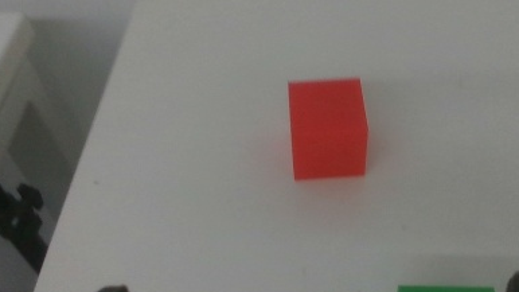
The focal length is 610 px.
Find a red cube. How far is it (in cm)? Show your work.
Pixel: (326, 100)
Edges: (326, 79), (332, 177)
Apparent span = √((332 − 326)² + (177 − 79)²) = 98 px
Actual span ≈ 6.9 cm
Depth = focal length × actual span / apparent span = 610 × 6.9 / 98 = 42.9 cm
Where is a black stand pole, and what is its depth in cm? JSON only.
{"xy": [12, 214], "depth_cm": 47.8}
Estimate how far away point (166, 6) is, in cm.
57.7
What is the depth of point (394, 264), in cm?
39.2
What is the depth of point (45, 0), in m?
0.600
